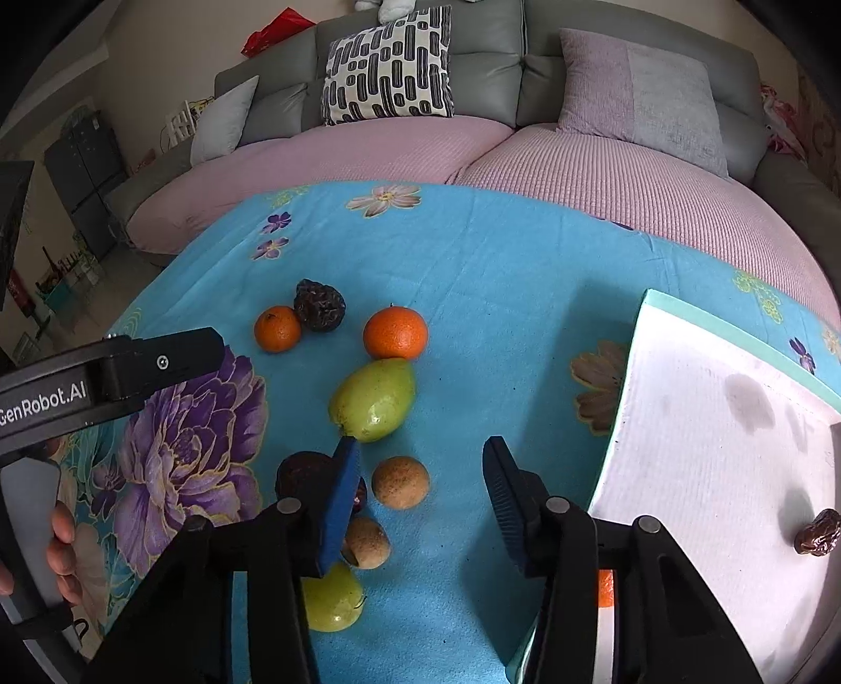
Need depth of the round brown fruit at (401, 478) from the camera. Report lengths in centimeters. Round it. 14 centimeters
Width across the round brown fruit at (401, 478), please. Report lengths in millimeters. 27 millimeters
